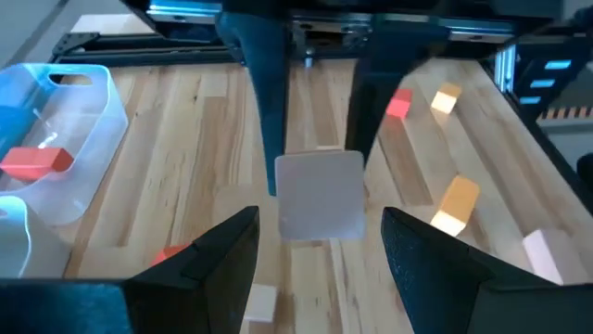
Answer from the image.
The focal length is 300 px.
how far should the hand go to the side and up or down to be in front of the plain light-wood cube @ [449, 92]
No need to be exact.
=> The offset is 0.22m to the right and 0.01m up.
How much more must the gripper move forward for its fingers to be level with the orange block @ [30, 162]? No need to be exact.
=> About 0.24m.
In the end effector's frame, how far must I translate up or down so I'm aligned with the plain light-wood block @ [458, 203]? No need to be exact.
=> For the arm to point straight at the plain light-wood block @ [458, 203], its up/down shift in the gripper's own frame is 0.09m down.
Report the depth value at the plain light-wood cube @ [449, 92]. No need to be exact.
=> Roughly 0.45m.
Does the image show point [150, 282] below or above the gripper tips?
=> In the image, point [150, 282] is below the gripper tips.
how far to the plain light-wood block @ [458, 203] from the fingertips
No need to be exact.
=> Around 0.28m, I'd say.
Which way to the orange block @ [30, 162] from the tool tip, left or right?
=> Left, judging by the image.
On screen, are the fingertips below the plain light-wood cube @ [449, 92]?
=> Yes.
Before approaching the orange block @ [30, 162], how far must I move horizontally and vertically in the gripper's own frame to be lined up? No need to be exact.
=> To line the gripper up with the orange block @ [30, 162] in its own frame, it should move 0.33m to the left and 0.06m down.
